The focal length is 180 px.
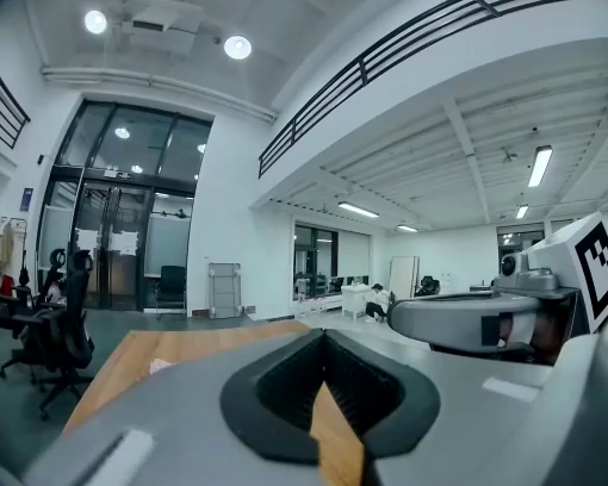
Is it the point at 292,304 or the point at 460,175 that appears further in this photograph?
the point at 292,304

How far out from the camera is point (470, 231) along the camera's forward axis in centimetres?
434.3

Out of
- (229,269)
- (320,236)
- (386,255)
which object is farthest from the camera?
(386,255)

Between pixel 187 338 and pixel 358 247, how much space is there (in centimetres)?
604.3

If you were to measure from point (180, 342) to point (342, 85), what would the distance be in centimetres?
307.3

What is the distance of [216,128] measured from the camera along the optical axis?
3577mm

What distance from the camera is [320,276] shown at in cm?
535.4

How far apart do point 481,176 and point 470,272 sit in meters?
3.984

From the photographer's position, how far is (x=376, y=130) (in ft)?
4.509

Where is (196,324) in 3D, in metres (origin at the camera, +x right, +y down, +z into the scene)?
(-1.936, 1.441, 2.826)

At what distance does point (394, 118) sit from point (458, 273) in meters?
5.651

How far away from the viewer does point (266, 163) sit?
3.764 metres

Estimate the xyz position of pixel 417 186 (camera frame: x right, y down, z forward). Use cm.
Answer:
(202.9, -103.0, 279.1)

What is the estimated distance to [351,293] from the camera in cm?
443.2

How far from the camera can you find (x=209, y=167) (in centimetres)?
352.6

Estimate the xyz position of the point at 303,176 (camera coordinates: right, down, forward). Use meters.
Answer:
(-0.016, -0.922, 2.423)

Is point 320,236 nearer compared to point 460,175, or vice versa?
point 460,175

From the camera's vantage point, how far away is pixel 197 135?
359.4cm

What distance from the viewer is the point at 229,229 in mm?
3735

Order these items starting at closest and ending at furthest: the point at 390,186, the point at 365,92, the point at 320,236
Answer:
the point at 365,92 → the point at 390,186 → the point at 320,236

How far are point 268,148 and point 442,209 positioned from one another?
4.367 m

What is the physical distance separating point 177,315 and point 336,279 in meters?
4.399
